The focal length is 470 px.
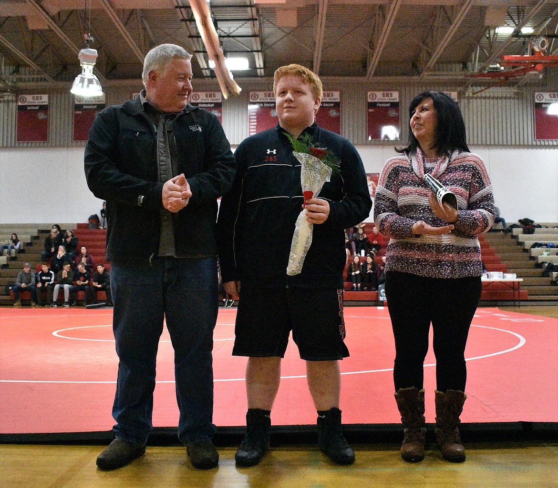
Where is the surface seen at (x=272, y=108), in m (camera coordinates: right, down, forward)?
(-0.22, -4.68, 16.36)

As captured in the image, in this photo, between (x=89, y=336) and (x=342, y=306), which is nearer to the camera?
(x=342, y=306)

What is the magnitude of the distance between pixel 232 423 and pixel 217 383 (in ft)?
3.29

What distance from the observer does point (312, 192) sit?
2.16 m

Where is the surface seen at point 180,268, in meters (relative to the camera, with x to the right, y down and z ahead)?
(-0.46, 0.11, 2.22)

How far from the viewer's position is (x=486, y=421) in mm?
2582

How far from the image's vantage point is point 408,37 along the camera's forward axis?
15.2 metres

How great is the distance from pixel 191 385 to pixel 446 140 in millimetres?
1704

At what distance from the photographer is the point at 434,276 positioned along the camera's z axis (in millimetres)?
2191

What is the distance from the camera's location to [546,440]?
2391mm

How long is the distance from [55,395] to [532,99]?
17805mm

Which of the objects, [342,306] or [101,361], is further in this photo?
[101,361]

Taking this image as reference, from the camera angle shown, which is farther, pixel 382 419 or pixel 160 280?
pixel 382 419

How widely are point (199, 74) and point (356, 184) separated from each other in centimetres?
1609

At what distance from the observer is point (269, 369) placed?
2.30 m

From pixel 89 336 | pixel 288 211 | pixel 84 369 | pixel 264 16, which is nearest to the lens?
pixel 288 211

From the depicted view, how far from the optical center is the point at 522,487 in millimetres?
1854

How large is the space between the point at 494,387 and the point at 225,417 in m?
1.95

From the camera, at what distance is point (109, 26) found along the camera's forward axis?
14.8 m

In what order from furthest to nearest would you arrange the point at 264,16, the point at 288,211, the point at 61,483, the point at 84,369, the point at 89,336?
the point at 264,16, the point at 89,336, the point at 84,369, the point at 288,211, the point at 61,483

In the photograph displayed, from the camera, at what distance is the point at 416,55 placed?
16250mm

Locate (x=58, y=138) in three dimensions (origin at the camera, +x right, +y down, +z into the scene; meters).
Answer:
(-7.80, -3.74, 16.73)

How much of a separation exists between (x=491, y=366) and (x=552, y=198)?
49.0 ft
